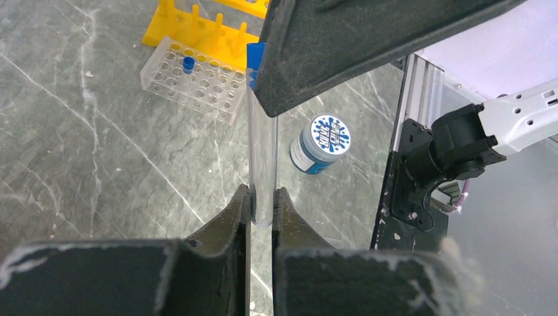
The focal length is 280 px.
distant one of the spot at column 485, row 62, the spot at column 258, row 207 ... The spot at column 485, row 62.
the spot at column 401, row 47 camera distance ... 0.083 m.
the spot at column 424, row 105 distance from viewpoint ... 0.565 m.
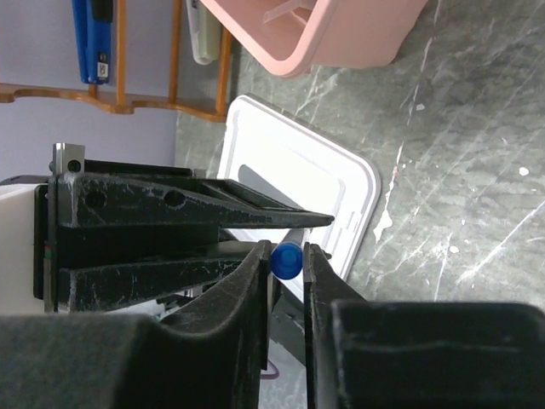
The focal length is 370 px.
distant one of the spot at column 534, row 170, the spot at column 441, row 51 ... The spot at column 441, row 51.
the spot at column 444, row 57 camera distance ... 0.325 m.
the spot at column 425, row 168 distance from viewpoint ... 0.353 m.
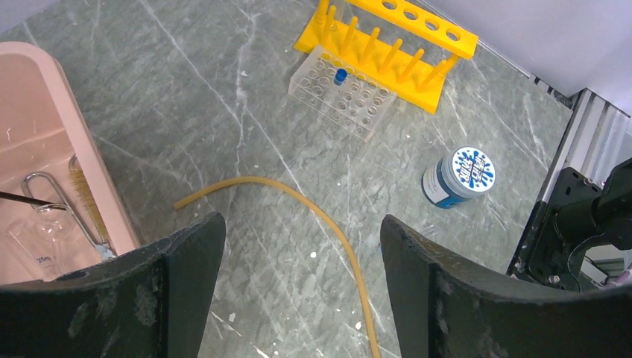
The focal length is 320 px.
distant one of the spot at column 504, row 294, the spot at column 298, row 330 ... The spot at column 298, row 330.
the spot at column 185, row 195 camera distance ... 0.380 m.
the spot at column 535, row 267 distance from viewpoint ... 0.426 m.
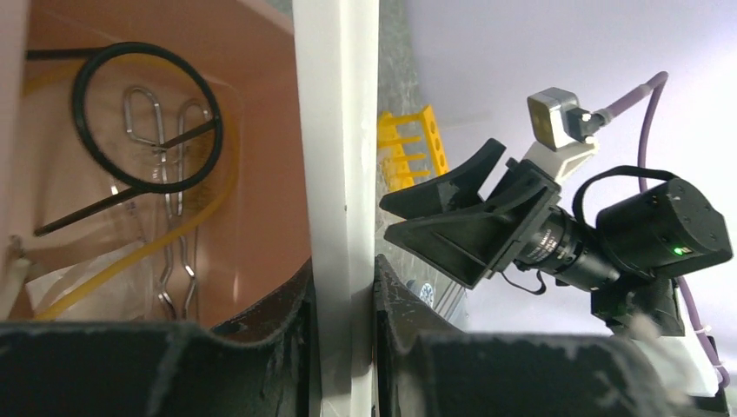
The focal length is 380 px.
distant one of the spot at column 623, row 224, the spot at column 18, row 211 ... The spot at column 623, row 224.
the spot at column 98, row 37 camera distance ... 0.267 m.
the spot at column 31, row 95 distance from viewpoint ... 0.254 m.
